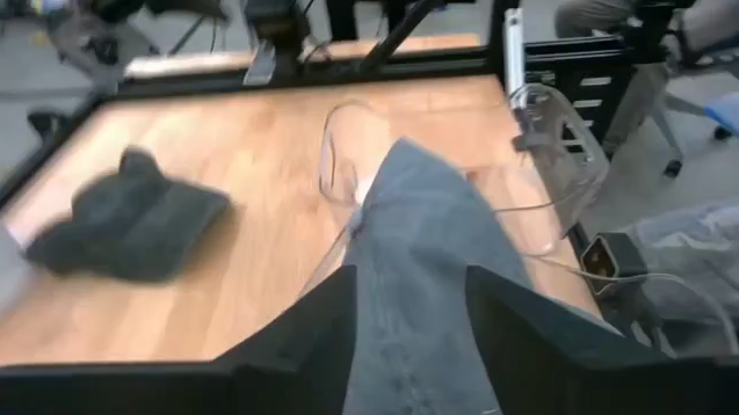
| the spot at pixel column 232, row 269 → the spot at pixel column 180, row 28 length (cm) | 366.6 |
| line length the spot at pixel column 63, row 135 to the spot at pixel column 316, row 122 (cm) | 42.6 |
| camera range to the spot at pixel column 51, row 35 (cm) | 233.1 |
